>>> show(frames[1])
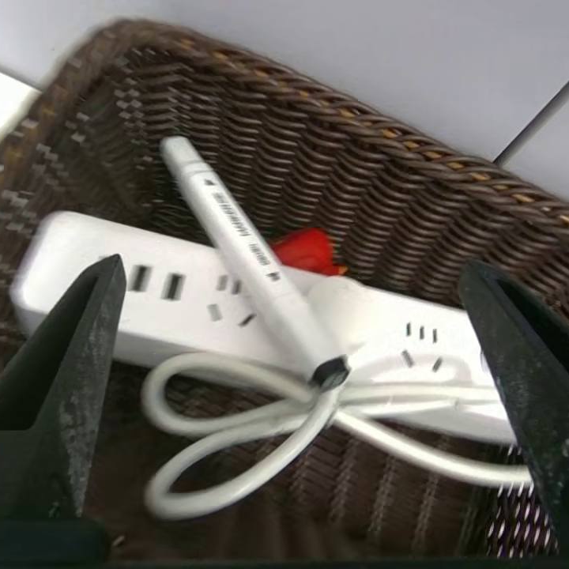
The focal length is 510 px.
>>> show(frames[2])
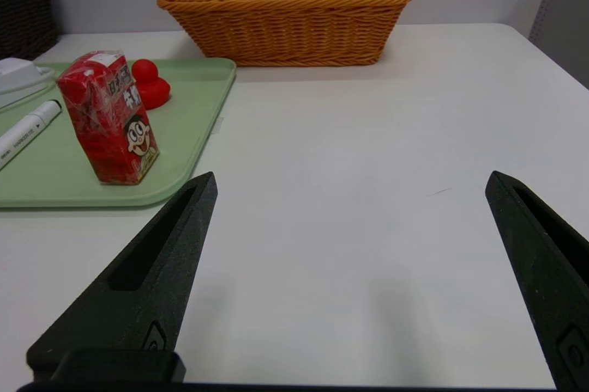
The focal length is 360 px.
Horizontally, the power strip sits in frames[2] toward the left.
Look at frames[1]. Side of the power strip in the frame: right.
